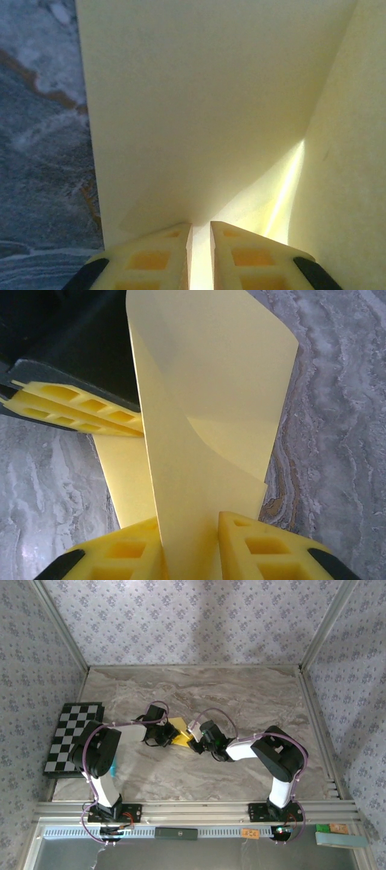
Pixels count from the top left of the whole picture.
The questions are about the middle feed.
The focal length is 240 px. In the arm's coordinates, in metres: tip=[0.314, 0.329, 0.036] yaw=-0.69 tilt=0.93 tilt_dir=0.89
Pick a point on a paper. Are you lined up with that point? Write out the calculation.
Paper: pixel (205, 381)
Going straight down, the gripper lands at: (196, 524)
Gap right in the image ≈ 0.007 m
Gap up in the image ≈ 0.064 m
Image right, in the arm's axes = (cos(yaw), sin(yaw)) = (cos(-0.69), sin(-0.69)) = (0.771, -0.637)
Image up, in the arm's axes = (-sin(yaw), cos(yaw)) = (0.637, 0.771)
Move = gap right × image right + gap up × image up = 0.007 × (0.771, -0.637) + 0.064 × (0.637, 0.771) = (0.046, 0.045) m
New position = tip + move = (0.314, 0.329) + (0.046, 0.045) = (0.360, 0.374) m
Distance to move = √(0.046² + 0.045²) = 0.064 m
Lined up (within 0.02 m)? 0.064 ≥ 0.02, so no
